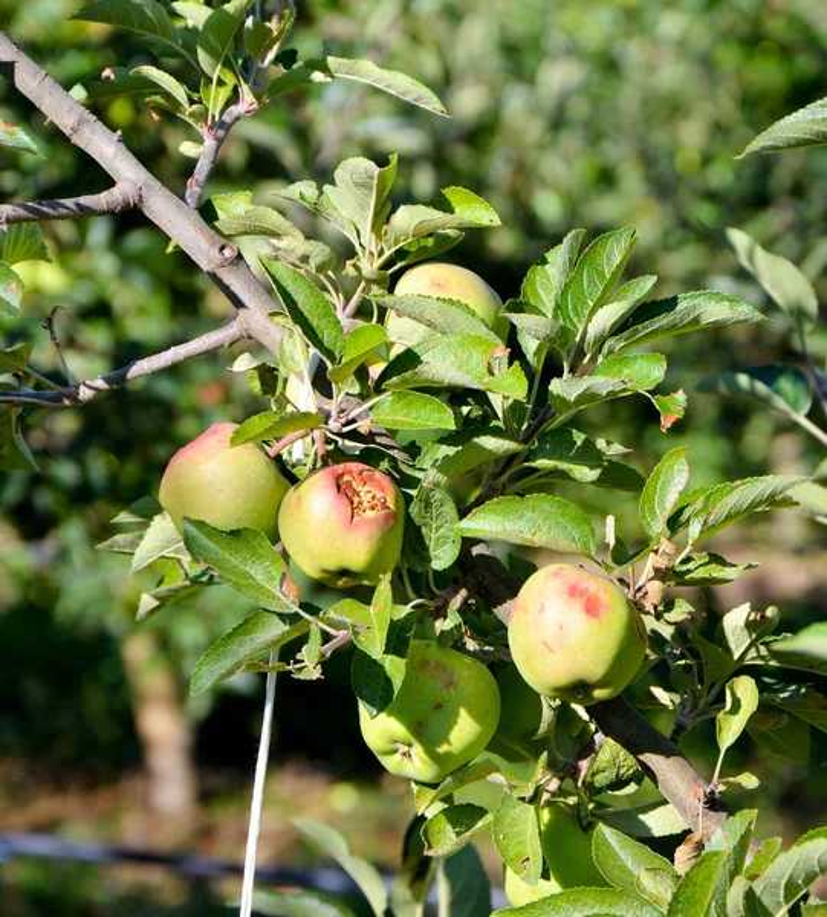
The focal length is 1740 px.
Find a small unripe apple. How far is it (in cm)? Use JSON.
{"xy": [575, 635], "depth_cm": 80.9}
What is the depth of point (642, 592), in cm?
85.6
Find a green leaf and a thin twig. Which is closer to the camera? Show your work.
Green leaf: at (681, 318), depth ≈ 84.2 cm
Thin twig: at (211, 153), depth ≈ 93.5 cm
Compare the depths: 84.2 < 93.5
Closer: green leaf
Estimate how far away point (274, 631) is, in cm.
82.2
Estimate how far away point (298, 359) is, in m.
0.840
